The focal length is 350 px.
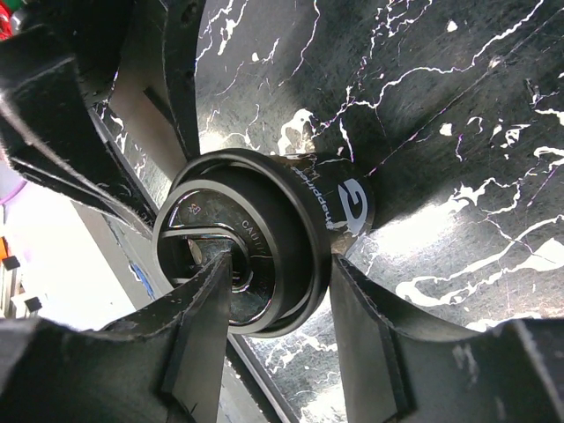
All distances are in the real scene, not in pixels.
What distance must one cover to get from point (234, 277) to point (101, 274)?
422mm

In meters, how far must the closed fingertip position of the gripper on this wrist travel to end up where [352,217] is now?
0.047

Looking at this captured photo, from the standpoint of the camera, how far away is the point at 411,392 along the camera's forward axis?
0.191ft

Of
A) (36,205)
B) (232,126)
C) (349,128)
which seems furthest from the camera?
(36,205)

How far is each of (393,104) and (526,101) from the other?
0.205 feet

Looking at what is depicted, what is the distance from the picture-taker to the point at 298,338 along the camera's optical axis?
29.1 centimetres

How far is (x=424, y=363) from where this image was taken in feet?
0.159

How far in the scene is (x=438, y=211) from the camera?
0.637ft

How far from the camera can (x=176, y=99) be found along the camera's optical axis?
0.476 ft

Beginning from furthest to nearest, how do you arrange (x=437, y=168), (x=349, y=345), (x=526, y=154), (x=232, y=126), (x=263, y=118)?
(x=232, y=126) > (x=263, y=118) > (x=437, y=168) > (x=526, y=154) > (x=349, y=345)

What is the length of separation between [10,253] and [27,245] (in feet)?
0.478

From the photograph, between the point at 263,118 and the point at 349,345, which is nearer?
the point at 349,345

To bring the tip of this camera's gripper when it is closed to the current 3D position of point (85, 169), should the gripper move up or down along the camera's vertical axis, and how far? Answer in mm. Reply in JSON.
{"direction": "up", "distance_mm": 36}

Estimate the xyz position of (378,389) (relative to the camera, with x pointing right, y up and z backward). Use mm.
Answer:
(19, -36, -70)

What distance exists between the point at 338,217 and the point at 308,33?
124 mm

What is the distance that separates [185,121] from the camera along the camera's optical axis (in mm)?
156

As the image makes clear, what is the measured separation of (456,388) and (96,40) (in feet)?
0.468

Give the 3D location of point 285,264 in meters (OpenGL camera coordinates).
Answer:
(0.000, -0.019, -0.130)

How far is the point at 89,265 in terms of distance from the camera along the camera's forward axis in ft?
1.660

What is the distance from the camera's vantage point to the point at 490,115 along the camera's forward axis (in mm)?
167

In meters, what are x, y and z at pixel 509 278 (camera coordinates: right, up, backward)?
(0.119, -0.034, -0.182)

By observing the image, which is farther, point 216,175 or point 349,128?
point 349,128

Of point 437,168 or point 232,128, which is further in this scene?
point 232,128

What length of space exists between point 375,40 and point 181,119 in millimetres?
116

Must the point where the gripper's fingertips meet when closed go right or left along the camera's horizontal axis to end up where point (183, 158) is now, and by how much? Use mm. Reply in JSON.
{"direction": "left", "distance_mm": 48}

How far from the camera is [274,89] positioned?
0.237m

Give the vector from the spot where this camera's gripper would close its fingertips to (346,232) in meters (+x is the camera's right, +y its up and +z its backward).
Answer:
(0.032, 0.011, -0.020)
